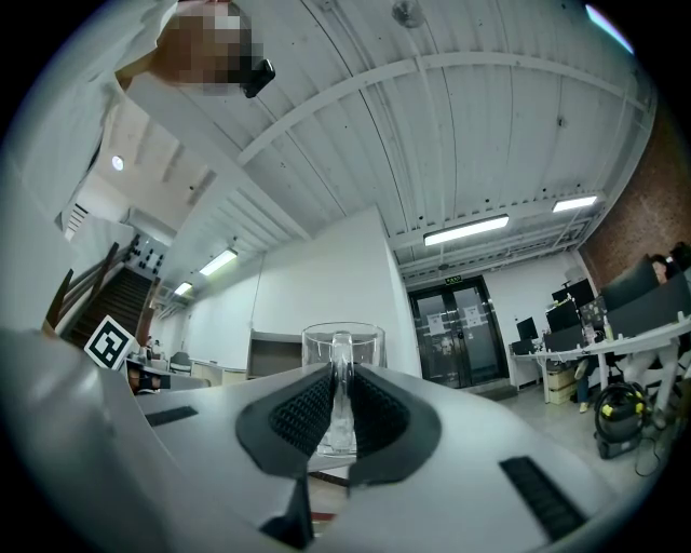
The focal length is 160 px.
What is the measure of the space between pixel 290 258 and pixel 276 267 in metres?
0.283

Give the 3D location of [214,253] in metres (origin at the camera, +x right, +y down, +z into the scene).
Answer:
(-2.431, -0.487, 2.451)

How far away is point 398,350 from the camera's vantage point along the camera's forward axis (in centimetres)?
114.8

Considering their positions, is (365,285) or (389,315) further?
(365,285)

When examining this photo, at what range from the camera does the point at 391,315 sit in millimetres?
1290

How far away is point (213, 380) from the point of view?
1367 mm

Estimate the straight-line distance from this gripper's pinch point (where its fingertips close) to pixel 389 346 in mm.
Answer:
1227

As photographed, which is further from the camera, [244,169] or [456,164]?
[456,164]

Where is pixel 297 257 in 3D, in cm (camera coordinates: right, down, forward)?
(-68.9, -30.7, 215.9)

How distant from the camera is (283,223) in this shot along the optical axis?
7.064 feet

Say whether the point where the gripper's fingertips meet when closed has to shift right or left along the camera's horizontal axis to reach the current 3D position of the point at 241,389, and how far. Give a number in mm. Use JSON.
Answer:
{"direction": "left", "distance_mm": 44}

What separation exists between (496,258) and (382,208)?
3.097m

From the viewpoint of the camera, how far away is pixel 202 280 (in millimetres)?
3188

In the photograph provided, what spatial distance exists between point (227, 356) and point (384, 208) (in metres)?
3.202

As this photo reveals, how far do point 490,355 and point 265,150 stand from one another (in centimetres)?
496.3

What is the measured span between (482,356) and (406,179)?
3677 millimetres

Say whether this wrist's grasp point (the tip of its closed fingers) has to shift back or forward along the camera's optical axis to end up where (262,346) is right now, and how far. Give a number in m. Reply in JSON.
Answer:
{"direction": "forward", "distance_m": 0.785}

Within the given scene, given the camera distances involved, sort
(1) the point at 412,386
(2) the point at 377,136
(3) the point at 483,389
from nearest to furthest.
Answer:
1. (1) the point at 412,386
2. (2) the point at 377,136
3. (3) the point at 483,389

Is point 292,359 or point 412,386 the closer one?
point 412,386

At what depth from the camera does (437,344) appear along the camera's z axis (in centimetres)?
323.3

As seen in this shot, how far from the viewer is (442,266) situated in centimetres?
260.7

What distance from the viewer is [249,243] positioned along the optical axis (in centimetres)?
238.4

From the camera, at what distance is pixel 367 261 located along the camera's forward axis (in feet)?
5.312

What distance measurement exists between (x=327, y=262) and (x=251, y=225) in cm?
131.0

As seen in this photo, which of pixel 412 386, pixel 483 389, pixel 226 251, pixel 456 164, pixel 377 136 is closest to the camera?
pixel 412 386

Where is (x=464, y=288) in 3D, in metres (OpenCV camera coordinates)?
(2.811, 0.215, 3.401)

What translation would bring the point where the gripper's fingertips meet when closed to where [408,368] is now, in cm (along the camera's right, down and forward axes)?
(52.1, 69.7, 111.5)
